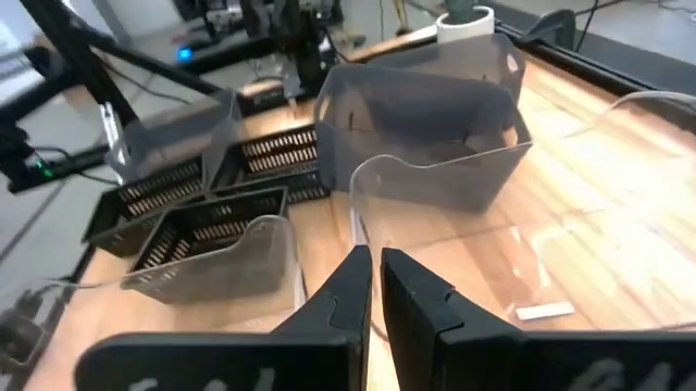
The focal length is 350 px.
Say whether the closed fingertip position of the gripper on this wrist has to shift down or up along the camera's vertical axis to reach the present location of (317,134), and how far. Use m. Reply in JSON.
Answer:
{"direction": "up", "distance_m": 0.084}

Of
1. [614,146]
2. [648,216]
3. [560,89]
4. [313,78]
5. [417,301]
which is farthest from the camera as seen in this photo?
[313,78]

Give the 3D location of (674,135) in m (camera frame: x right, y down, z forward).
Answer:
(0.365, -0.069, 0.387)

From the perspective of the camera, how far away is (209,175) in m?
0.466

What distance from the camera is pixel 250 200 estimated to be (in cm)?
40.6

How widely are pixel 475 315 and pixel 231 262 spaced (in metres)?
0.274

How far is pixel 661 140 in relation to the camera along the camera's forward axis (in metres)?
0.385

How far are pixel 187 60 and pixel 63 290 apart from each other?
70.8 centimetres

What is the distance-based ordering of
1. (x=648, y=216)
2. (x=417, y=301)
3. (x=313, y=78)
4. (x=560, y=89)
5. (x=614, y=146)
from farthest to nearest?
1. (x=313, y=78)
2. (x=560, y=89)
3. (x=614, y=146)
4. (x=648, y=216)
5. (x=417, y=301)

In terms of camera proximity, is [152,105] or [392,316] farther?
[152,105]

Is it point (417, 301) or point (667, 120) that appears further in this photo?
point (667, 120)

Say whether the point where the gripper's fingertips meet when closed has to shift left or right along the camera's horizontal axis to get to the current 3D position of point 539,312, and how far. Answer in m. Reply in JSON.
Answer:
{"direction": "right", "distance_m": 0.141}

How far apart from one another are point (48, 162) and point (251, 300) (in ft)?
2.249

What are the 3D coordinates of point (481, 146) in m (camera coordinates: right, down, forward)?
(0.166, -0.063, 0.430)

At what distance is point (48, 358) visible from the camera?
13.59 inches

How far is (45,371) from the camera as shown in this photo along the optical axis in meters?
0.334

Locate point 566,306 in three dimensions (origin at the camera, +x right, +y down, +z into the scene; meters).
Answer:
(0.171, 0.085, 0.271)

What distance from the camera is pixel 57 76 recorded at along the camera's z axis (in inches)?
29.52

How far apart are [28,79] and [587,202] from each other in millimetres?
1011

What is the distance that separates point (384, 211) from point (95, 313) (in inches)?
13.31

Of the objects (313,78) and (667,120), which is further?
(313,78)

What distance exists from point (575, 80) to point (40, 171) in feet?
3.250

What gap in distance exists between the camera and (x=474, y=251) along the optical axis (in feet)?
1.095

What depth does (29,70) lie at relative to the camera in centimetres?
75.6

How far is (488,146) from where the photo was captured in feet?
1.371

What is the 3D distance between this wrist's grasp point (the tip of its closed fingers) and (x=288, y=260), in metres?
0.240

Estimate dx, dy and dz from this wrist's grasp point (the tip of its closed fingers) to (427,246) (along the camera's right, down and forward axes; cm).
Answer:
(7.2, 3.0, 24.4)
